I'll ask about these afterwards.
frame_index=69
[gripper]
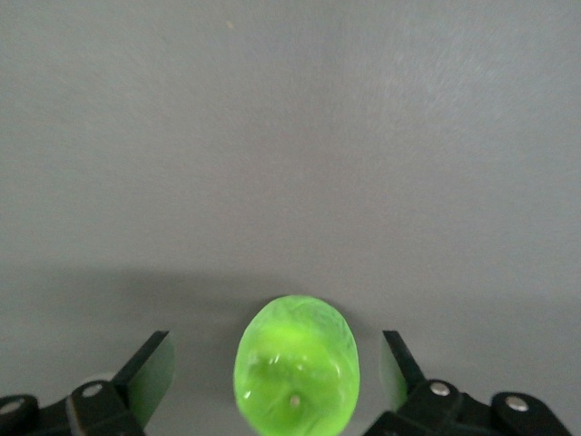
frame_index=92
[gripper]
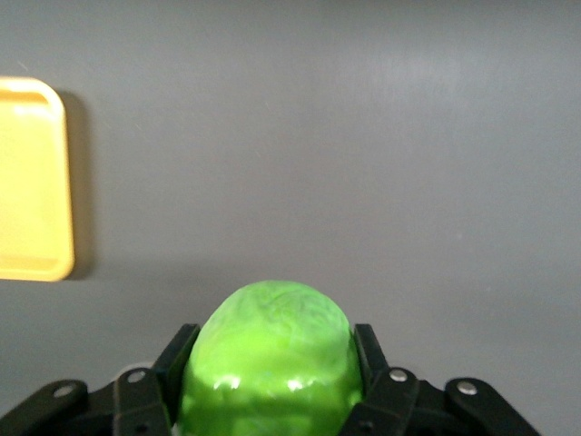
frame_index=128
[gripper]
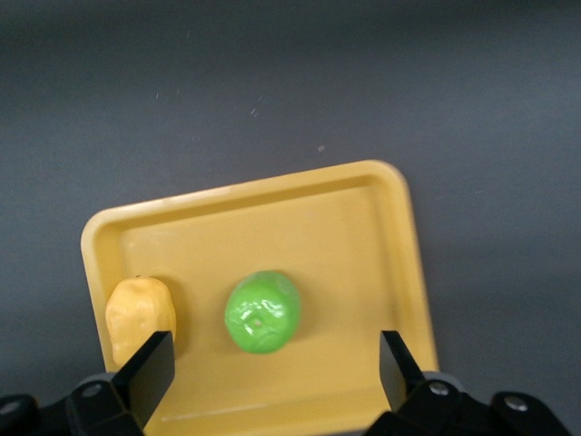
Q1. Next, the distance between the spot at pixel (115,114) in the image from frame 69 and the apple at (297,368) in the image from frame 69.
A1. around 20.6 cm

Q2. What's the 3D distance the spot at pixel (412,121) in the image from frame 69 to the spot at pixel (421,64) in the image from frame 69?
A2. around 3.8 cm

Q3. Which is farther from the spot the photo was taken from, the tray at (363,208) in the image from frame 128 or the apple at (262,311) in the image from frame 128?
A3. the tray

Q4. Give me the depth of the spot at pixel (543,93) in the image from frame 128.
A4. around 36.0 cm

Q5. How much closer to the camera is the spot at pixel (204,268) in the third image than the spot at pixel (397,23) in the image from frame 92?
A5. 6.5 cm

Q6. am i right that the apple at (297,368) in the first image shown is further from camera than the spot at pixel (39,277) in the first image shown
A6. no

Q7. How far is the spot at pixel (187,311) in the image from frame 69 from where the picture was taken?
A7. around 25.2 cm

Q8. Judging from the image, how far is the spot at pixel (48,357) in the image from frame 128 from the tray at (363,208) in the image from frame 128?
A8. around 37.8 cm

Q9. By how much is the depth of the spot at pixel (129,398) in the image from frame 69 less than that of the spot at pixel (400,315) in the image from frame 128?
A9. 24.9 cm

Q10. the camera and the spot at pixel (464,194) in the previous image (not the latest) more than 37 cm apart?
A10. yes

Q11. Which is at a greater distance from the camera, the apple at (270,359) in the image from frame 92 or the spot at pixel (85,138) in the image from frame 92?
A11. the spot at pixel (85,138) in the image from frame 92

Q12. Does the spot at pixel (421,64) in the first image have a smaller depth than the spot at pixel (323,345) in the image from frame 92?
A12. no

